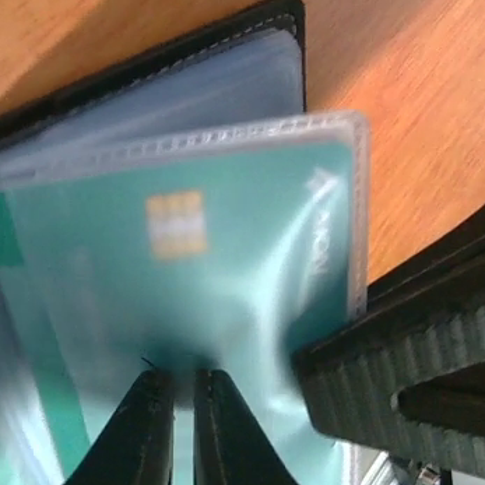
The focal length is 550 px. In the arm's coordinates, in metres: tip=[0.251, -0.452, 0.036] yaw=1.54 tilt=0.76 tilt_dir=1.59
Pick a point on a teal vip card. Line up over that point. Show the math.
Teal vip card: at (186, 264)
Going straight down, the gripper lands at: (183, 399)
Offset right in the picture ≈ -0.002 m
Offset up in the picture ≈ 0.028 m
Picture right, in the arm's axes = (cos(yaw), sin(yaw)) = (cos(1.54), sin(1.54)) = (0.031, 1.000)
Picture up, in the arm's axes = (-sin(yaw), cos(yaw)) = (-1.000, 0.031)
Move = offset right * picture right + offset up * picture up = -0.002 * (0.031, 1.000) + 0.028 * (-1.000, 0.031) = (-0.028, -0.001) m
Goal = tip + move = (0.251, -0.452) + (-0.028, -0.001) = (0.223, -0.453) m
Distance to move = sqrt((-0.028)^2 + (-0.001)^2) = 0.028 m
Lined up to begin with (within 0.02 m)? 0.028 >= 0.02, so no
